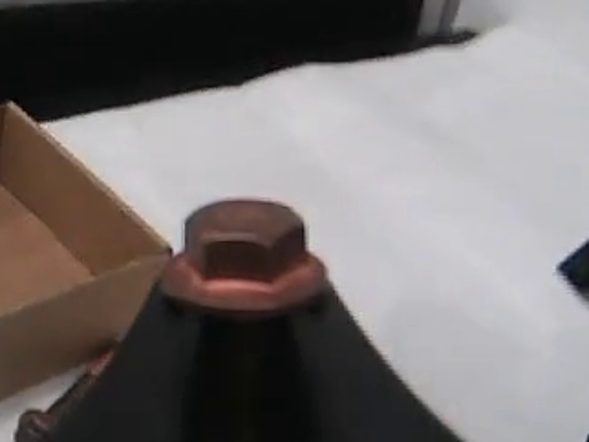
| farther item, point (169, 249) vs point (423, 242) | point (423, 242) |
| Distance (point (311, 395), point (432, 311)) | 446 millimeters |
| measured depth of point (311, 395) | 90 millimeters |
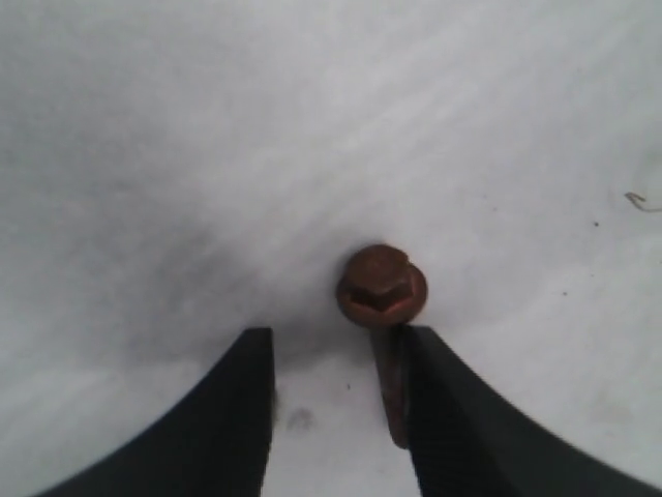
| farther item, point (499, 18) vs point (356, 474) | point (356, 474) |
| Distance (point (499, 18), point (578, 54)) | 23 millimeters |
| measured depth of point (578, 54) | 110 millimeters |
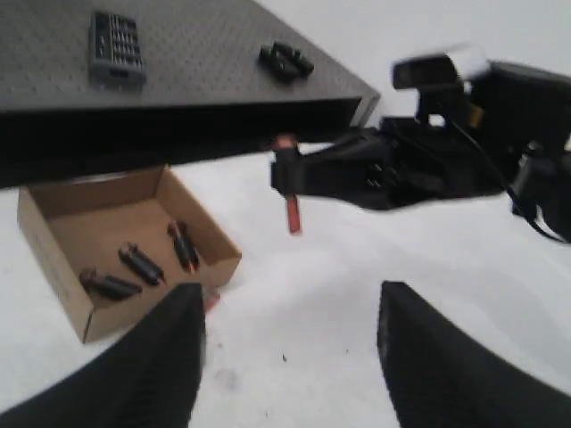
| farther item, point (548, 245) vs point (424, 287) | point (548, 245) |
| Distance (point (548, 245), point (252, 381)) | 640 millimeters |
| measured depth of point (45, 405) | 65 millimeters |
